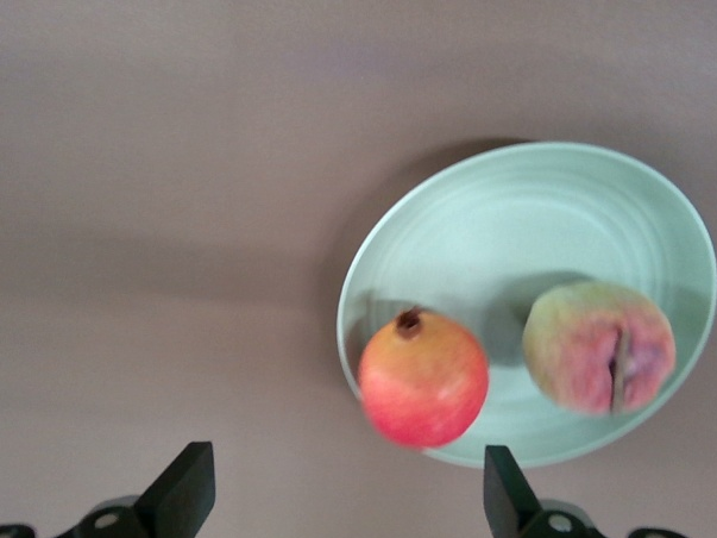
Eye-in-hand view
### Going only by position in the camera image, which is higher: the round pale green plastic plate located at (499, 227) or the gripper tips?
The round pale green plastic plate located at (499, 227)

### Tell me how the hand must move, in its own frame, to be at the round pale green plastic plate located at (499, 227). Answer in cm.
right 8.1; up 8.2; forward 12.0

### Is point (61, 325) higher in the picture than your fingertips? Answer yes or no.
Yes

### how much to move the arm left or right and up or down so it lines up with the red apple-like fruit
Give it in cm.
right 3.1; up 0.5

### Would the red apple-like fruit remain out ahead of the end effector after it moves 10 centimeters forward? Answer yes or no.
No

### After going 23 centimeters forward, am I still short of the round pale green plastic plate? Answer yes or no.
No

